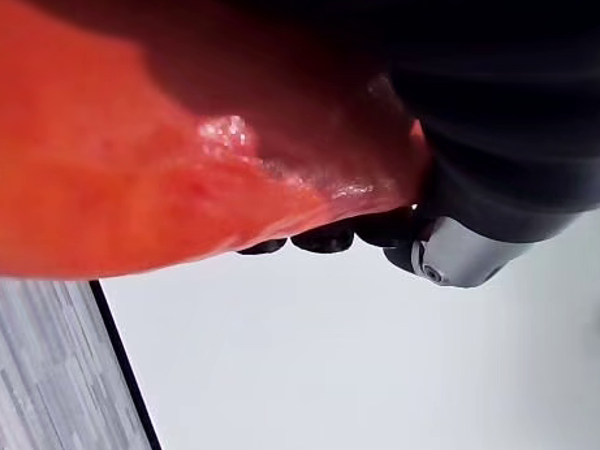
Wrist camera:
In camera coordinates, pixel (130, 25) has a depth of 7.4 cm.
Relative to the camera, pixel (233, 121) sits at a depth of 8.6 cm.
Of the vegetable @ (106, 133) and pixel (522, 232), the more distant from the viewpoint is pixel (522, 232).
